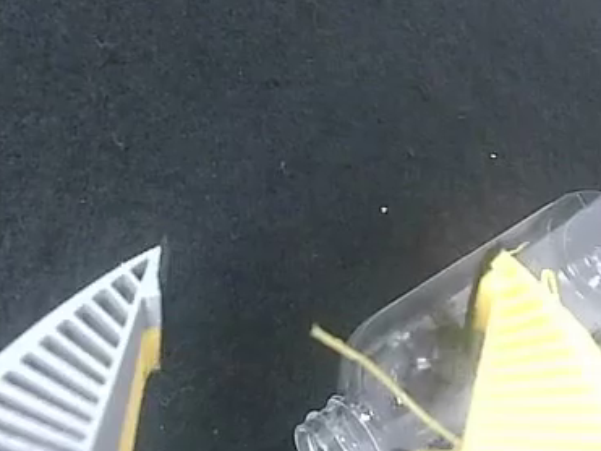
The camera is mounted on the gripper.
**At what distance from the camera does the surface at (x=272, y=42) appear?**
Roughly 22.6 centimetres from the viewpoint.

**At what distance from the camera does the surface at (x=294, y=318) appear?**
Roughly 19.9 centimetres from the viewpoint.

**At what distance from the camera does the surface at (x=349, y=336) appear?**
Roughly 20.2 centimetres from the viewpoint.

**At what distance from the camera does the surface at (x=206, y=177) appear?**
Roughly 20.4 centimetres from the viewpoint.

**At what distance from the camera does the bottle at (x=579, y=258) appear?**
Roughly 18.6 centimetres from the viewpoint.

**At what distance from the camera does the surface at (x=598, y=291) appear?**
Roughly 18.3 centimetres from the viewpoint.

